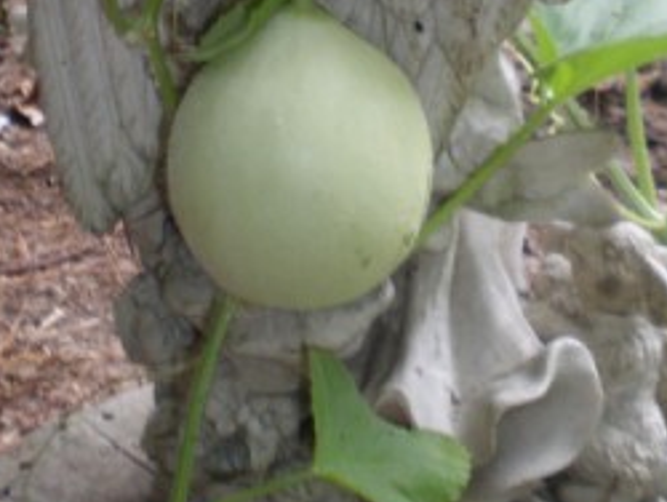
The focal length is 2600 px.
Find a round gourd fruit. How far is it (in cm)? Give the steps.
Pixel: (300, 164)
Opposite edges: (289, 308), (313, 12)
Apparent span = sqrt((313 - 289)^2 + (308 - 12)^2) = 297 px
True span ≈ 9.8 cm
Depth = focal length * true span / apparent span = 2600 * 9.8 / 297 = 85.8 cm
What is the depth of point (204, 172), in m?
0.863
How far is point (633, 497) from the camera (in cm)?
103.9
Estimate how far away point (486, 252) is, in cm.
105.2
